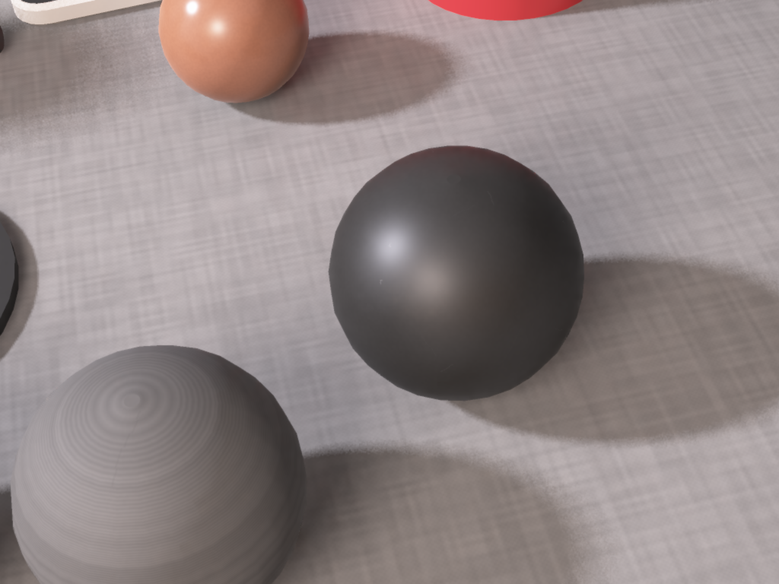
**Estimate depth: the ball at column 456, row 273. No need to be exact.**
10 inches.

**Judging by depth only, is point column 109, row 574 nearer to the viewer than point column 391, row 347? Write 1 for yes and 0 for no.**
1

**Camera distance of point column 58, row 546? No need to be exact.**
9 inches.

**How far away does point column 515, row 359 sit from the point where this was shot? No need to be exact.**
10 inches.

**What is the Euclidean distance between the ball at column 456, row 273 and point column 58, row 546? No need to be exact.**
4 inches.

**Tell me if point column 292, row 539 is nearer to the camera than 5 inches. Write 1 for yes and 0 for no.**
0

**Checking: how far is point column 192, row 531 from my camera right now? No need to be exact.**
9 inches.

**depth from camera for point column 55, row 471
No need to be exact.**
9 inches.

